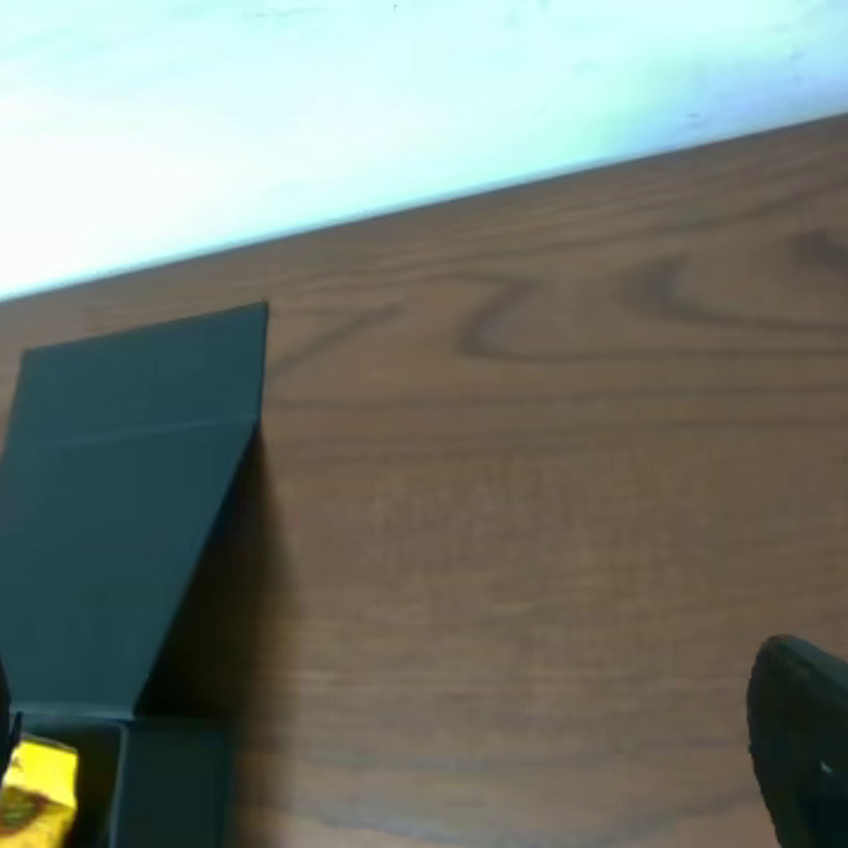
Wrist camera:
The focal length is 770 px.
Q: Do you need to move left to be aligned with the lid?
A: Yes
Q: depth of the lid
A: 40.2 cm
